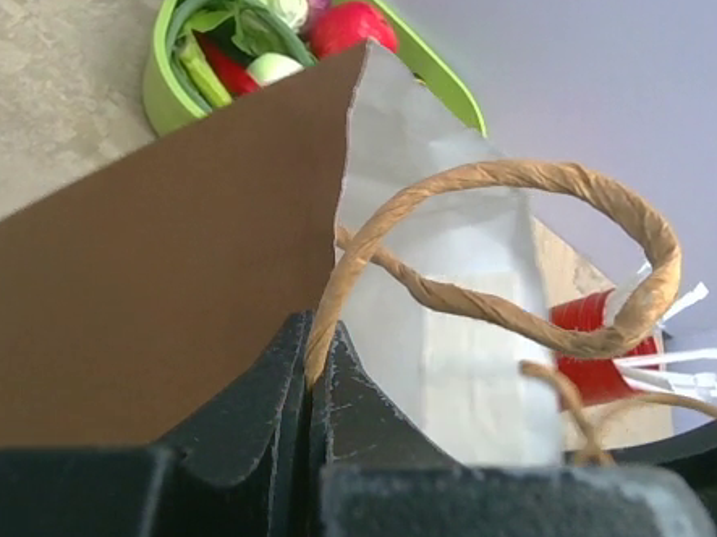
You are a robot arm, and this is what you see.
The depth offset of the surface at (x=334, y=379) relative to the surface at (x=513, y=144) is -67.3 centimeters.
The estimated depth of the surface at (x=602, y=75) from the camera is 67.5 centimeters.
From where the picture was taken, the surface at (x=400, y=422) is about 8.8 centimeters away.
